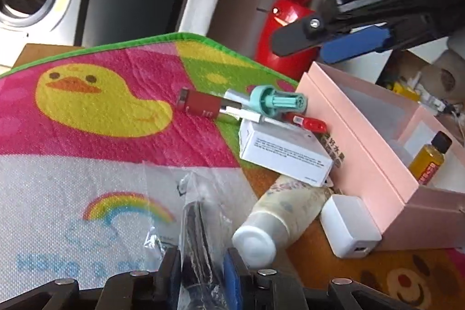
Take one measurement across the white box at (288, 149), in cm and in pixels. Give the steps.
True size ≈ 7.2 cm
Opposite edges: (239, 132), (332, 166)
Size in pixels = √((332 - 239)² + (166 - 132)²) = 99 px
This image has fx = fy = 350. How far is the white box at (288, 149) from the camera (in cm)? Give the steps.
Depth = focal length × true size / size in pixels = 350 × 7.2 / 99 = 25.5 cm
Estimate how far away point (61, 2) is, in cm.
107.7
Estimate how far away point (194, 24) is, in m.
1.12
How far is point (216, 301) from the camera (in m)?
0.12
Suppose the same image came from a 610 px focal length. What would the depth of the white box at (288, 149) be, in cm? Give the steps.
Depth = focal length × true size / size in pixels = 610 × 7.2 / 99 = 44.4 cm
